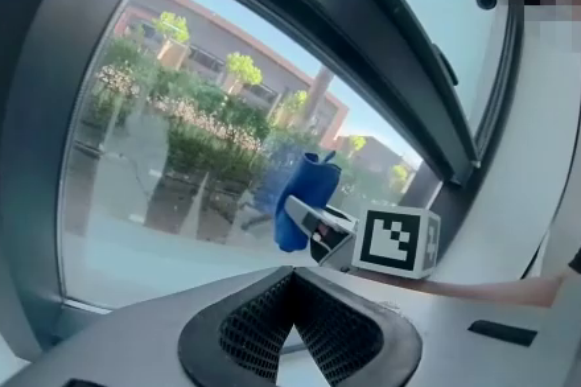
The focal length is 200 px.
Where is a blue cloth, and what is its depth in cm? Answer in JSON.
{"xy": [314, 180], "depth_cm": 27.0}
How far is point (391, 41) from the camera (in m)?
0.230
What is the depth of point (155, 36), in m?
0.193
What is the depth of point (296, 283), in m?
0.097
